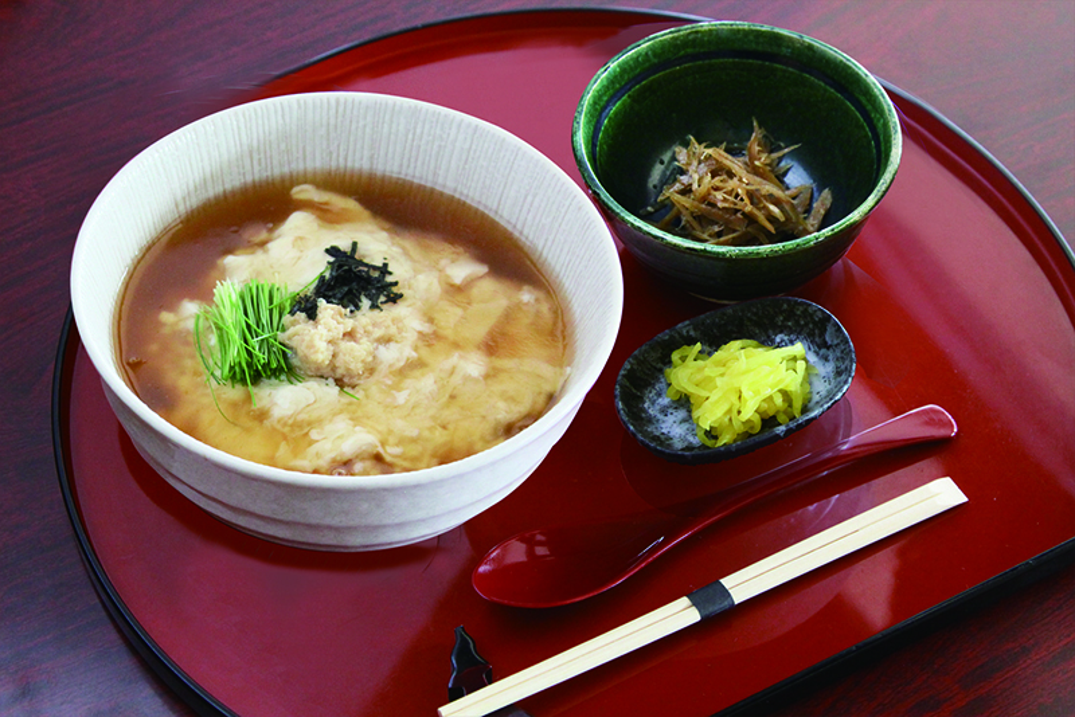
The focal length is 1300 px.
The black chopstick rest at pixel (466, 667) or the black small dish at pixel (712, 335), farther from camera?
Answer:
The black small dish
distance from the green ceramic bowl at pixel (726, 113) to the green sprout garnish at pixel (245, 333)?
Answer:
Approximately 0.231 m
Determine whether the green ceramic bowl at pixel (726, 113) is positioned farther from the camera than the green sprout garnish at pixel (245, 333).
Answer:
Yes
